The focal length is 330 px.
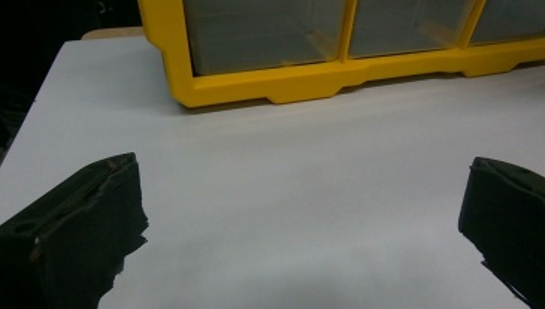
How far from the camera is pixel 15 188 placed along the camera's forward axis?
0.595ft

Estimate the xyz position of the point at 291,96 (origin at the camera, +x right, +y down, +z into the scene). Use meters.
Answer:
(0.015, -0.046, 0.256)

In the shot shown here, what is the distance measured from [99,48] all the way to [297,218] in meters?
0.284

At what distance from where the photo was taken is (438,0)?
0.846 ft

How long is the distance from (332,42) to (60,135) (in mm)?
208

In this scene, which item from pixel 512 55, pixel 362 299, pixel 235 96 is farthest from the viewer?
pixel 512 55

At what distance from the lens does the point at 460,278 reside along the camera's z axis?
0.486 ft

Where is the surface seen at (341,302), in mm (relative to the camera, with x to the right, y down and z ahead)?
(29, 63, 138)

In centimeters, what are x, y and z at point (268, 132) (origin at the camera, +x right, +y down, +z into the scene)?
(-0.3, -1.6, 23.0)

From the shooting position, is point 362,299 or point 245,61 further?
point 245,61

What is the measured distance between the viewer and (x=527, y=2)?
28.7 centimetres

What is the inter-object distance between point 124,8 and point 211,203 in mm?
1017

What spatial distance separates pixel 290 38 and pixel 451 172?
0.144 m

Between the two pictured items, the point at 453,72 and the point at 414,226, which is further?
the point at 453,72

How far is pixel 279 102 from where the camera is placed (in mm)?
257

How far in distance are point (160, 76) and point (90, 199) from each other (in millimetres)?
240

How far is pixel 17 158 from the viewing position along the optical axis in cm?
20.0

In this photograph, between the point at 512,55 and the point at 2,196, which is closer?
the point at 2,196

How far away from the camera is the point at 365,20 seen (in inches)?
9.80

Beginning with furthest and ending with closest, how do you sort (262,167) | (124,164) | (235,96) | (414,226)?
(235,96) → (262,167) → (414,226) → (124,164)

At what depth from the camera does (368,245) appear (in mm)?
160

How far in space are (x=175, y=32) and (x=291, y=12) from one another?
8.2 cm

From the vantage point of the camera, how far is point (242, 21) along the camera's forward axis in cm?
22.2
